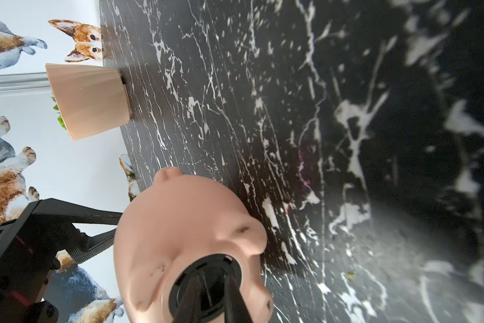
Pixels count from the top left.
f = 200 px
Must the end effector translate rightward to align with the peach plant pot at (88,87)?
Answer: No
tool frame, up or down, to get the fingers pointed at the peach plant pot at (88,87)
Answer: Up
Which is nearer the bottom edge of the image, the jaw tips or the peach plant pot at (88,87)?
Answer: The jaw tips
